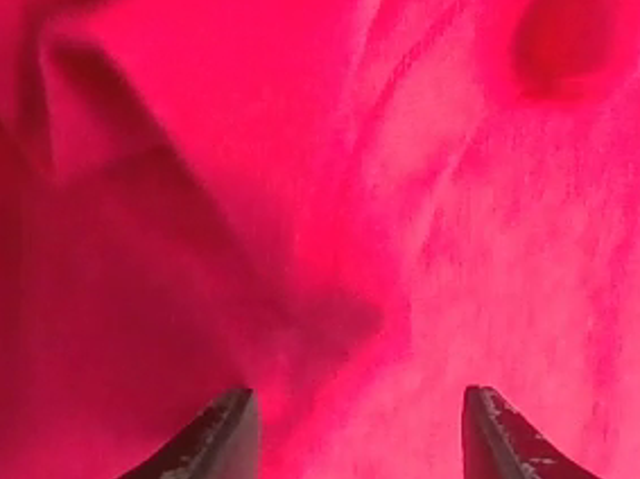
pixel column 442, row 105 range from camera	15 cm.
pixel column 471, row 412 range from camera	14 cm.
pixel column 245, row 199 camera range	12 cm.
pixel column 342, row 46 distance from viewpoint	12 cm.
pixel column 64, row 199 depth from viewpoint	13 cm.
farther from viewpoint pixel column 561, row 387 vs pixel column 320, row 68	Pixel column 561, row 387.
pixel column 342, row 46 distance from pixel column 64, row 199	4 cm.
